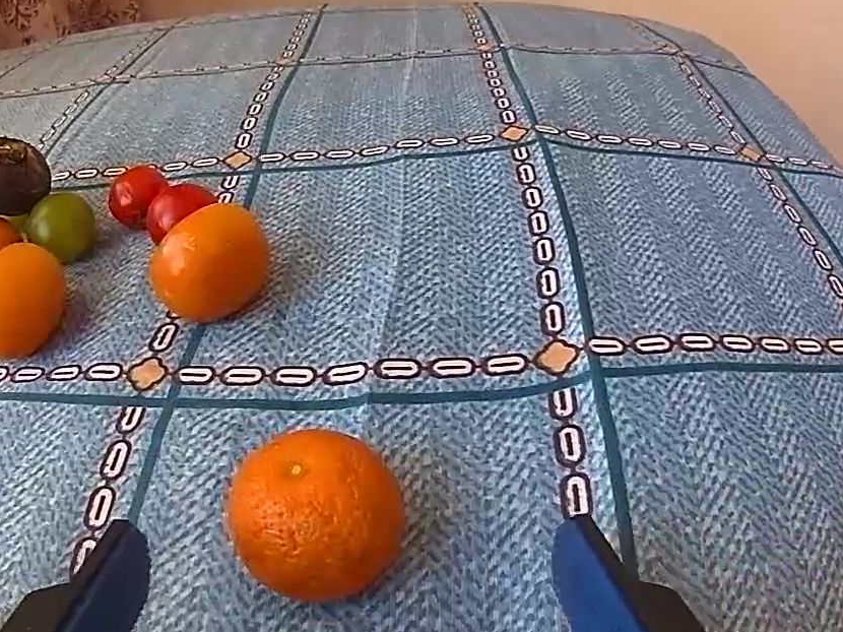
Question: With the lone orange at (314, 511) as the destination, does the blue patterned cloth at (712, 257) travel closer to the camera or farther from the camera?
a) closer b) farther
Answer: a

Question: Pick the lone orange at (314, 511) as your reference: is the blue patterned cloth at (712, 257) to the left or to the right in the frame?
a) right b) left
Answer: a

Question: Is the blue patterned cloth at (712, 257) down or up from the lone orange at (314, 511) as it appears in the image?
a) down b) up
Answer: b

